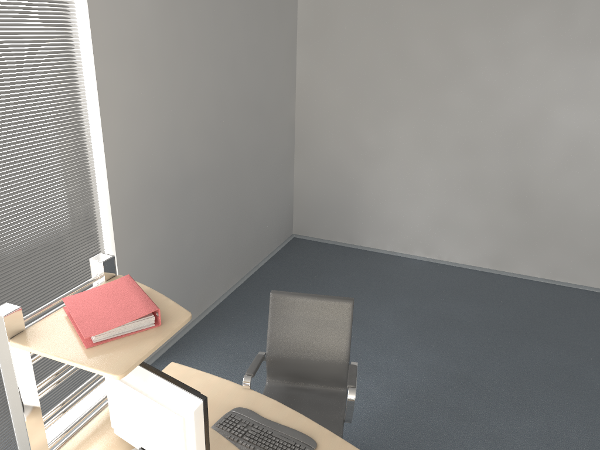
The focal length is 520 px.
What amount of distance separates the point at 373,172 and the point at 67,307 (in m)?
4.41

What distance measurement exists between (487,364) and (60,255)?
10.7 ft

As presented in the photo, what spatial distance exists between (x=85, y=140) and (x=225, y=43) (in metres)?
1.70

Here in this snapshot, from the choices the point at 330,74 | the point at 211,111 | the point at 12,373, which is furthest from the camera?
the point at 330,74

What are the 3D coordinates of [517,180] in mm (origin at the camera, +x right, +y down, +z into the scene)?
(2222, -453, 5318)

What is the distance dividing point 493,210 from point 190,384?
3.96 meters

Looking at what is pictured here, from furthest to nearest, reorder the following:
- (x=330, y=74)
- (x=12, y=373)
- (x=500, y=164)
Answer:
(x=330, y=74)
(x=500, y=164)
(x=12, y=373)

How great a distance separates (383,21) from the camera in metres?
5.31

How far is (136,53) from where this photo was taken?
3.37 m

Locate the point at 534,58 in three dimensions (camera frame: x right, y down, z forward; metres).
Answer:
(2.21, -1.57, 4.90)

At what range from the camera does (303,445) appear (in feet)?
7.59

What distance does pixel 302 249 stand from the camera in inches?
242

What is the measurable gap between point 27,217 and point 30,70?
31.1 inches

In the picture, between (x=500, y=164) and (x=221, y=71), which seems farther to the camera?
(x=500, y=164)

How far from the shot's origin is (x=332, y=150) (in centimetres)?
597

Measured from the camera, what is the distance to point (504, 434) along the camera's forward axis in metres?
3.44

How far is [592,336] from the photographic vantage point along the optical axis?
15.0 feet

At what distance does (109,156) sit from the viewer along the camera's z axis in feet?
10.8

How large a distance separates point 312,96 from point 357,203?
4.33ft

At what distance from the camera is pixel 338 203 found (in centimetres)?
617

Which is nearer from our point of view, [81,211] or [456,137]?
[81,211]

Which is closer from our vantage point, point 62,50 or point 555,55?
point 62,50

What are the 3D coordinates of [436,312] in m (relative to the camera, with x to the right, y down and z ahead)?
(1.28, 0.82, 4.89)
